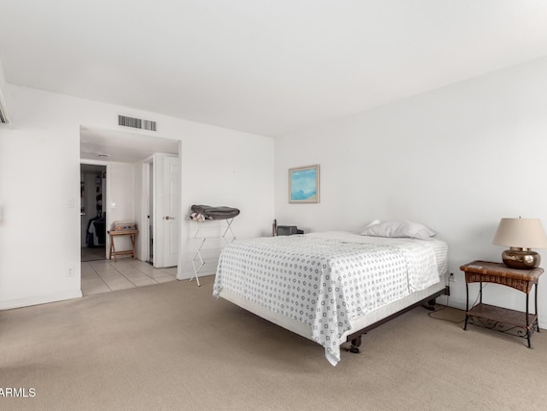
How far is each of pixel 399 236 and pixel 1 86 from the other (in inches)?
173

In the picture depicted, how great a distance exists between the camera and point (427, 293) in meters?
3.15

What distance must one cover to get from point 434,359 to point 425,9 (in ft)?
8.89

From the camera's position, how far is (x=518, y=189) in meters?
3.01

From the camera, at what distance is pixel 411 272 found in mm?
2759

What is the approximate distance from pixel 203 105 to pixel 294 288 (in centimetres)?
309

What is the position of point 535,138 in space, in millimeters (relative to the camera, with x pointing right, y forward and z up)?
(2673, 2912, 685)

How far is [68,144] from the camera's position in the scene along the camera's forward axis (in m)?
3.81

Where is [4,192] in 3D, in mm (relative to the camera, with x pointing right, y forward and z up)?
(-3189, 3421, 159)

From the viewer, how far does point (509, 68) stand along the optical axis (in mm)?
3081

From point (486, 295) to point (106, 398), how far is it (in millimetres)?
3720

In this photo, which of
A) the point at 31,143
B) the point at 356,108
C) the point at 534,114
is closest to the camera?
the point at 534,114

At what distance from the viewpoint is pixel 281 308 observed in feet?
7.96

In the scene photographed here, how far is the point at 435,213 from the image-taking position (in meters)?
3.64

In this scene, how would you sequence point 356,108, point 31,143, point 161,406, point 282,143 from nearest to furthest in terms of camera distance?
point 161,406 → point 31,143 → point 356,108 → point 282,143

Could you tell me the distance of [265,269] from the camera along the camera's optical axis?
8.63ft

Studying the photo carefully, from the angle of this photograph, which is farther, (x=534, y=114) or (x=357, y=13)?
(x=534, y=114)

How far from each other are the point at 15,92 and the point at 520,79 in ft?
18.8

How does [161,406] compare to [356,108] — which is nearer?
[161,406]

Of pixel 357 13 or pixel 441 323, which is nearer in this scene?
pixel 357 13

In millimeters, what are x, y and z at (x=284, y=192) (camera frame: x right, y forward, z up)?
(216, 5854, 274)

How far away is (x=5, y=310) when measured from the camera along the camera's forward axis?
337 centimetres

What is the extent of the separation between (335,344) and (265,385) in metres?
0.54
